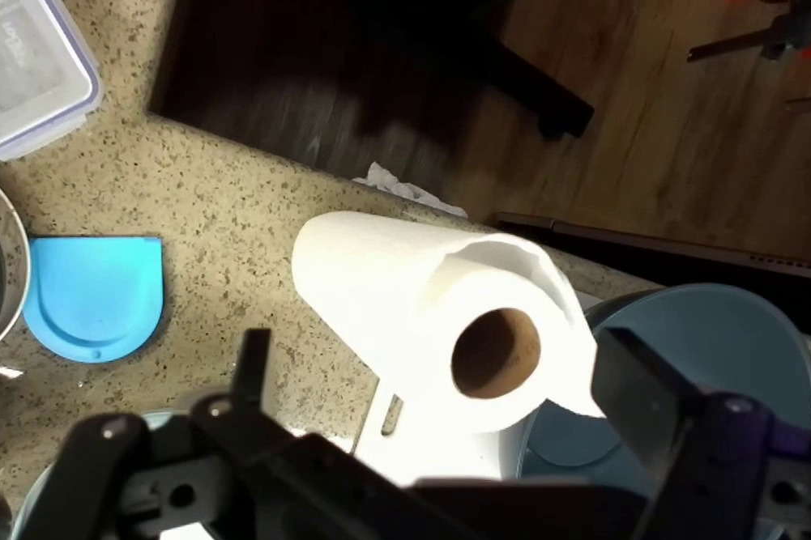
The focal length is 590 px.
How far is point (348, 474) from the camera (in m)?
0.089
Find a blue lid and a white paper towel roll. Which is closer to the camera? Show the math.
Blue lid: at (96, 295), depth ~ 48.3 cm
White paper towel roll: at (363, 276), depth ~ 31.8 cm
Comparison: 31.8 < 48.3
Answer: white paper towel roll
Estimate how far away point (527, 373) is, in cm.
27.5
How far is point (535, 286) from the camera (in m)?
0.265
